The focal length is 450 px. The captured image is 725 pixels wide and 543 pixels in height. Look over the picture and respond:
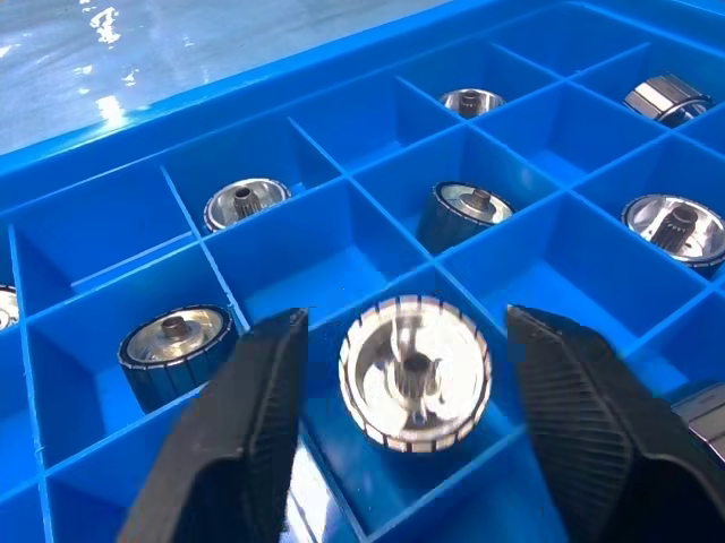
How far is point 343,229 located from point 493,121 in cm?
7.7

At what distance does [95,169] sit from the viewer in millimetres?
161

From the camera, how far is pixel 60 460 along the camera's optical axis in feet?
0.364

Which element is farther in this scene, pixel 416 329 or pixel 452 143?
pixel 452 143

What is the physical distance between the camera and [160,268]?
149 mm

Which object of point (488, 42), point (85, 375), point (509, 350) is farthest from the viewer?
point (488, 42)

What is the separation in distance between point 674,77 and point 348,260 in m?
0.159

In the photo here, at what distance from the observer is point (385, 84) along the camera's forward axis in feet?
0.661

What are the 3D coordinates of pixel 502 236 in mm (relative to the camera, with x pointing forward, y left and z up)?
(152, -50, 11)

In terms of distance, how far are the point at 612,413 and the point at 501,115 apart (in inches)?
5.90

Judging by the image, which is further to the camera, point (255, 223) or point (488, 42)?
point (488, 42)

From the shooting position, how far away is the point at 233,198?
17.7 centimetres

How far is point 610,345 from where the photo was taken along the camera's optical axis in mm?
78

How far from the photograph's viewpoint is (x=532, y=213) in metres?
0.153

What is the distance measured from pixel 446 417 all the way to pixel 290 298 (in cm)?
8.6

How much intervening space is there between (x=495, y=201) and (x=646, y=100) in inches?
3.21

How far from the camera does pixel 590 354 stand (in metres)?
0.074

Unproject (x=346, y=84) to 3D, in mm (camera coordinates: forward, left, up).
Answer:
(193, 4, 80)

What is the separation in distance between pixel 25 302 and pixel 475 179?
0.170 m

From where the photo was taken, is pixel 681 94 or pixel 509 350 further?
pixel 681 94

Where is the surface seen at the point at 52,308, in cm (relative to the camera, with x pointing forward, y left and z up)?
(13.9, 9.4, -1.2)

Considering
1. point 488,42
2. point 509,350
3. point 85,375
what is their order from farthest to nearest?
point 488,42 → point 85,375 → point 509,350

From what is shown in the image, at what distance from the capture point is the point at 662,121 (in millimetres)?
181
